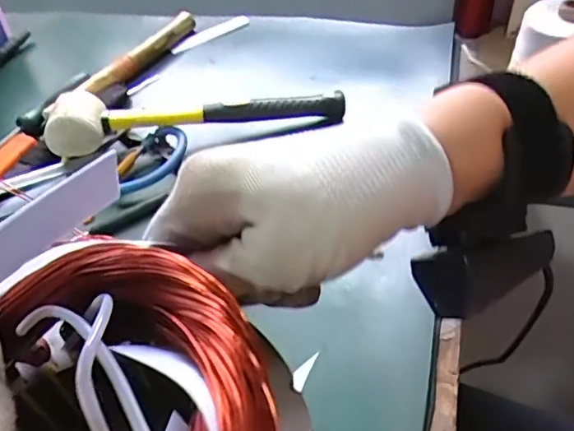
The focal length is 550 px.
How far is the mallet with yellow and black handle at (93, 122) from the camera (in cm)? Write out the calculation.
Opposite edges: (43, 132), (339, 92)
Real span ≈ 28.6 cm
Span in pixels = √((339 − 43)² + (132 − 92)²) = 299 px
Distance = focal length × real span ÷ span in pixels = 550 × 28.6 ÷ 299 = 52.6 cm
